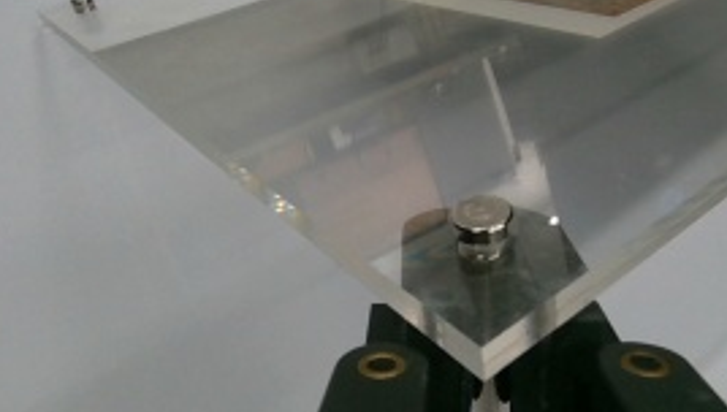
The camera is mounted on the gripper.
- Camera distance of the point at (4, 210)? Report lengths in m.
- 0.187 m
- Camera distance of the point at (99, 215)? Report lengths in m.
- 0.188 m
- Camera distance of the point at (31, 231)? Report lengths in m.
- 0.183 m
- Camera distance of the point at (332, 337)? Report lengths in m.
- 0.166 m
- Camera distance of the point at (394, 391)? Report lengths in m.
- 0.067 m
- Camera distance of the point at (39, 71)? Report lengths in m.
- 0.226 m
